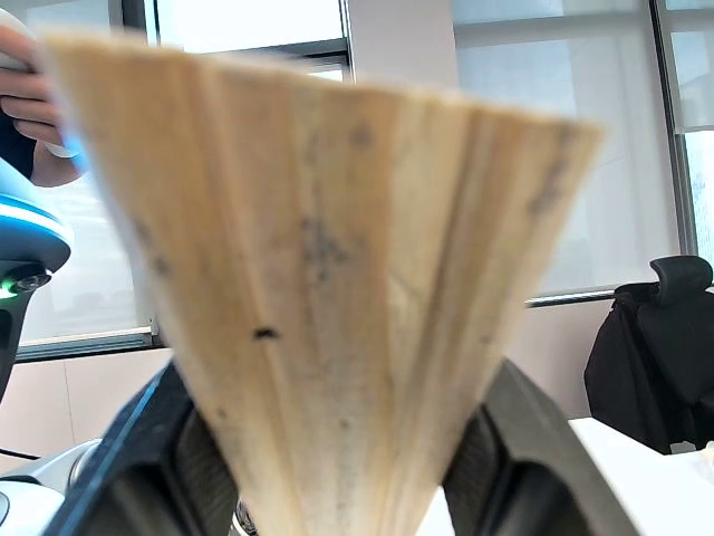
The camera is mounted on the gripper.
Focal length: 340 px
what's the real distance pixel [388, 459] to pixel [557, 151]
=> 0.057m
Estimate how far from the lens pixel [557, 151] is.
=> 0.044m
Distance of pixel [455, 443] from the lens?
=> 0.064m
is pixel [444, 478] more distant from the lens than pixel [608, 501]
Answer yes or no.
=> yes
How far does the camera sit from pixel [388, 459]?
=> 0.064m
